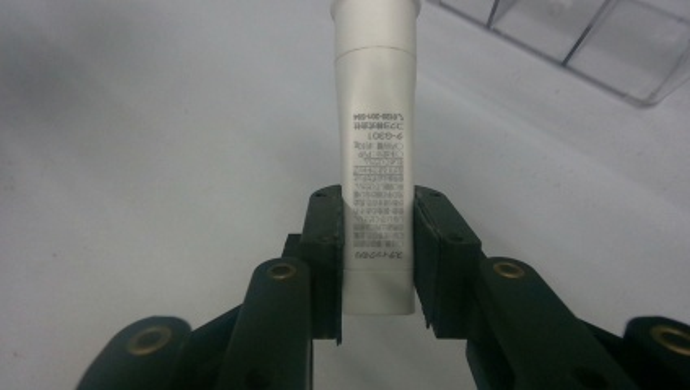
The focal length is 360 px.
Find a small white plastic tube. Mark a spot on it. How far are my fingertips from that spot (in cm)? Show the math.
Where the fingertips would meet: at (372, 215), depth ~ 11.2 cm
Small white plastic tube: at (375, 21), depth ~ 8.0 cm
Ahead = object depth - fingertip depth = 8.0 - 11.2 = -3.2 cm
Right of the fingertips ~ -0.2 cm
Down from the fingertips ~ -4.6 cm
Distance = sqrt(ahead**2 + right**2 + down**2) = sqrt((-3.2)**2 + (-0.2)**2 + (-4.6)**2) = 5.6 cm
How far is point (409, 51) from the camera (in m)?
0.083
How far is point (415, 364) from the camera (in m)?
0.133
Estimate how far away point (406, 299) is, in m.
0.083
